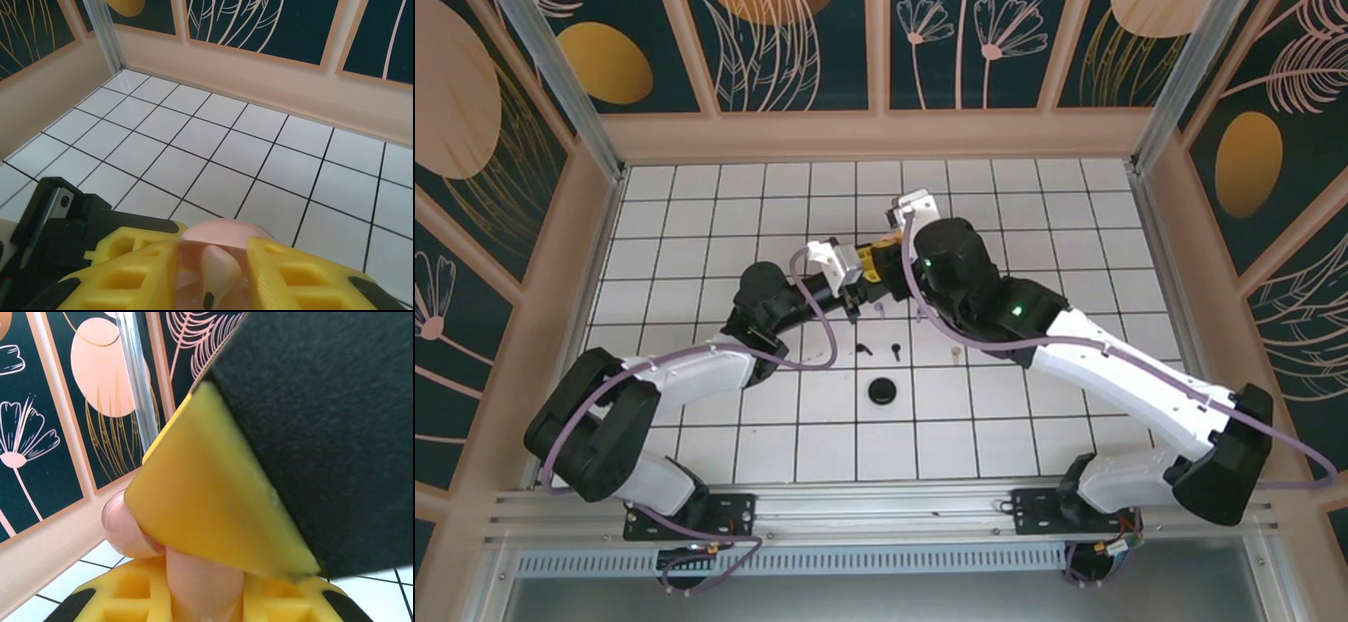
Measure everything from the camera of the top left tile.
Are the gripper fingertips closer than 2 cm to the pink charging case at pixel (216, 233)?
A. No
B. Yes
B

